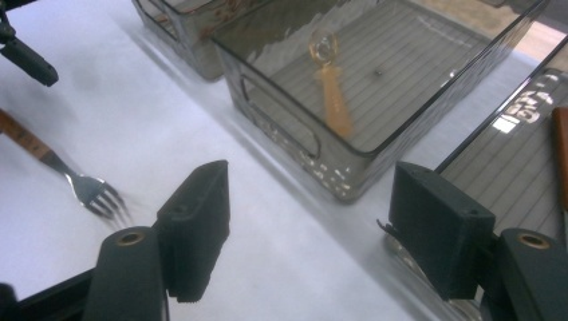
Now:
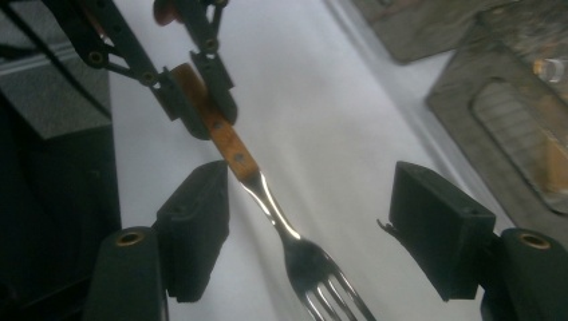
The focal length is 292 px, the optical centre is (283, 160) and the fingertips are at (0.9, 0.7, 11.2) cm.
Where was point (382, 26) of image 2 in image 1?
[189, 58]
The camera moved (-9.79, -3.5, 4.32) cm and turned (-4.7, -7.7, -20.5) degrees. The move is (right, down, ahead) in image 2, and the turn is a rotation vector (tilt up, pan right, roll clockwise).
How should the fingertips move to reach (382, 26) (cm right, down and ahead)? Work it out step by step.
Match in image 1: (189, 58)
Lens distortion: small
Corrected for the turn = (189, 58) rotated by (4.7, 7.7, 20.5) degrees = (273, 13)
Disparity in x = 273 − 382 = -109 px
Pixels from centre = 273 − 283 = -10 px
Depth = (focal length × move right − pixels from centre × move ahead) / disparity = (292 × (-9.79) − (-10) × 4.32) / (-109) = (-2858.68 − (-43.2)) / (-109) = -2815.48 / (-109) = 25.8 cm
Right of the camera = (x − centre x) × depth / focal length = (382 − 283) × 25.8 / 292 = 8.7 cm
Down from the camera = (y − centre y) × depth / focal length = (26 − 160) × 25.8 / 292 = -11.8 cm
Offset = (right, down, depth) − fingertips = (8.7, -11.8, 25.8) − (0.9, 0.7, 11.2) = (7.8, -12.5, 14.6) cm
Between the fingers? no
